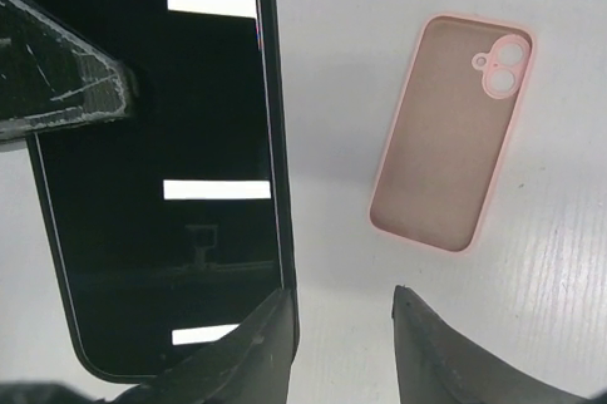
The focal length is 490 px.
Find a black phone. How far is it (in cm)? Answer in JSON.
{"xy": [166, 200], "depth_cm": 14.4}
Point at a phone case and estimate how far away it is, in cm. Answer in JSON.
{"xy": [467, 77], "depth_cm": 31.8}
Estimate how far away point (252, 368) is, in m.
0.089
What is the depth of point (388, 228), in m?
0.333
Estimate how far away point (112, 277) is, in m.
0.151
